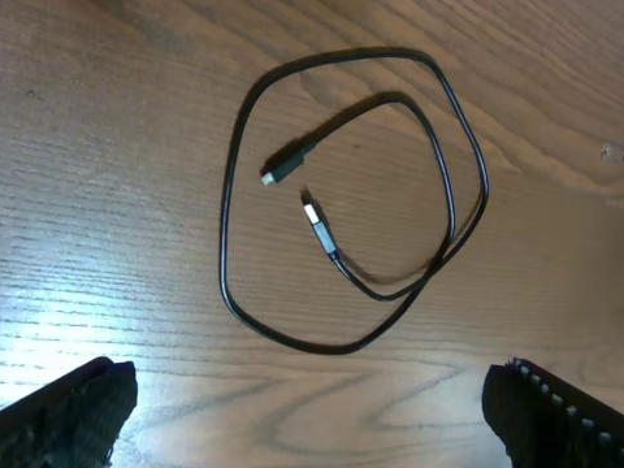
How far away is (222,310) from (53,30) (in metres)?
0.159

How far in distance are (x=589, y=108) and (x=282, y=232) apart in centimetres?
29.0

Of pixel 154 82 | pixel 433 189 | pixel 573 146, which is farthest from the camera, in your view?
pixel 573 146

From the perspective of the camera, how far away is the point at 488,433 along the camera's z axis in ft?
1.474

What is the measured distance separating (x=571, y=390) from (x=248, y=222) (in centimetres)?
18.7

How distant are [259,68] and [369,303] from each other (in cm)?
17.5

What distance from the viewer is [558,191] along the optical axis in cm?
36.9

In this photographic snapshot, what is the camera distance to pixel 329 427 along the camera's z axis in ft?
1.074

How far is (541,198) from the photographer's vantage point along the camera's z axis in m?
0.359

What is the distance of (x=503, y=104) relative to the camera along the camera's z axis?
0.996ft

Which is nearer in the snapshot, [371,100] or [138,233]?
[138,233]

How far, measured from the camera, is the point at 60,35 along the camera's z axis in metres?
0.172

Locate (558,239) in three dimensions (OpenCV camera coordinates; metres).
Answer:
(0.230, 0.006, 0.393)

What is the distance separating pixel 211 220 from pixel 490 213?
0.224 m

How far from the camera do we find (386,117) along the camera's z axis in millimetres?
260

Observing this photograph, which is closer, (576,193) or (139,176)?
(139,176)

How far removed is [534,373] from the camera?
83mm

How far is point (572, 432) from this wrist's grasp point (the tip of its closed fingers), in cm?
5.1

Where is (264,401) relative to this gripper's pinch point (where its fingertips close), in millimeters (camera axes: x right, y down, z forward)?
(-32, 80, 192)

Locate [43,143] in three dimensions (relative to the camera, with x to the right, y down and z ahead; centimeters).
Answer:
(-11.6, -3.9, 18.2)

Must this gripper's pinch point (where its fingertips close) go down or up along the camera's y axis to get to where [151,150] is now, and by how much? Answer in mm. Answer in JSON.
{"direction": "up", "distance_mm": 74}

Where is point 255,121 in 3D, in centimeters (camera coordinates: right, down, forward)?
(-3.0, -5.9, 22.2)

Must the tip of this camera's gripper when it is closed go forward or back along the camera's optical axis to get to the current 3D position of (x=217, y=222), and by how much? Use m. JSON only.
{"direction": "forward", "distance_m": 0.136}

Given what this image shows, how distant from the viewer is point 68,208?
0.636 ft

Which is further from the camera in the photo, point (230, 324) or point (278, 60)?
point (230, 324)

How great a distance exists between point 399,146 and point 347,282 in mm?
96

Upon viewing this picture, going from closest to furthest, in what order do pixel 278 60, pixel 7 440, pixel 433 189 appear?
pixel 7 440
pixel 278 60
pixel 433 189
